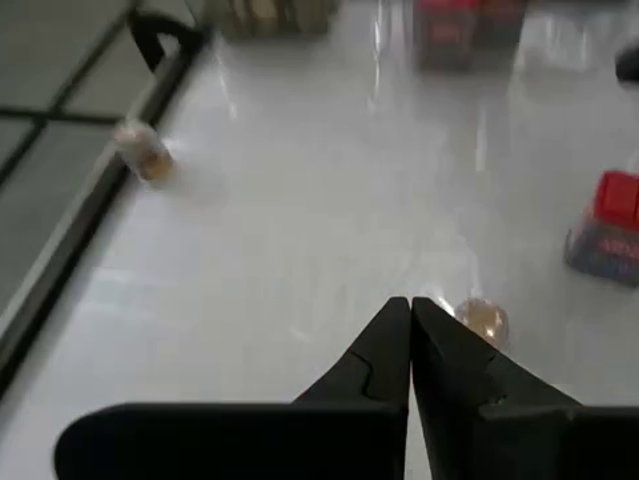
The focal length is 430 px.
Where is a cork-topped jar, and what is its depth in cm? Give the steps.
Position in the image: (479, 318)
Endpoints: (463, 302), (508, 334)
Size in the image = sqrt((508 - 463)^2 + (334 - 302)^2) = 55 px
True size: about 3.6 cm
Distance = focal length * true size / size in the image = 430 * 3.6 / 55 = 28.1 cm
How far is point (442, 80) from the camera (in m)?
0.501
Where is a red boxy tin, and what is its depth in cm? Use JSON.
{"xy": [630, 227], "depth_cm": 30.2}
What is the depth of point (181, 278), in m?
0.387
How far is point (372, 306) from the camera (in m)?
0.362
